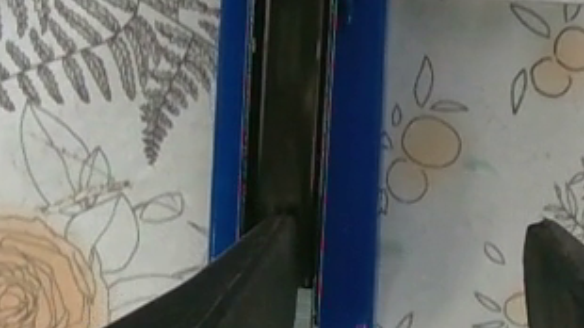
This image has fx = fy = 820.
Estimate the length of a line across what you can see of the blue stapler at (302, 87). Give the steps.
Actual span ≈ 3.3 cm
Edge pixels: (217, 84), (381, 91)
Span in pixels = √((381 - 217)² + (91 - 84)²) = 164 px
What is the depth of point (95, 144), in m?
0.17
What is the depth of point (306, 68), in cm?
14.5
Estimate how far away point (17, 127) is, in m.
0.17
